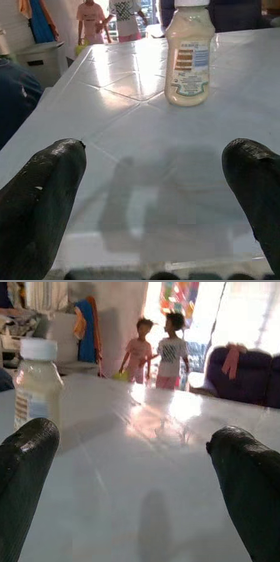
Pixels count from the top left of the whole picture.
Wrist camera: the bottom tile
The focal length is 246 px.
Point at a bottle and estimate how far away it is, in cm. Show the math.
Position in the image: (37, 379)
Edges: (14, 384), (63, 384)
Apparent span = 63 - 14 = 49 px
Physical span ~ 5.6 cm
Depth = focal length * physical span / apparent span = 246 * 5.6 / 49 = 28.1 cm
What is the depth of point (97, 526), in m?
0.220
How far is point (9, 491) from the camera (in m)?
0.062
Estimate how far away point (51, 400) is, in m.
0.281
